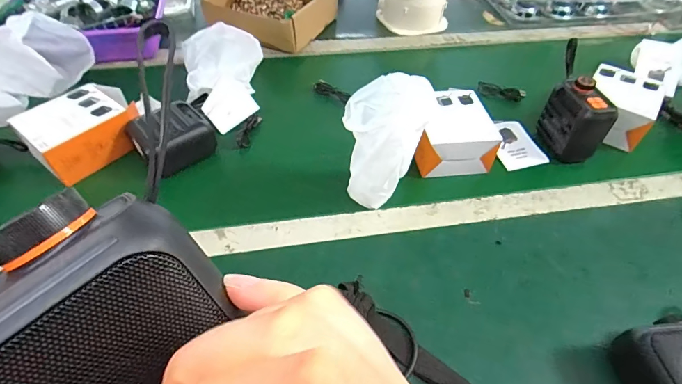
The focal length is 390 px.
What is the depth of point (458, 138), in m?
0.52
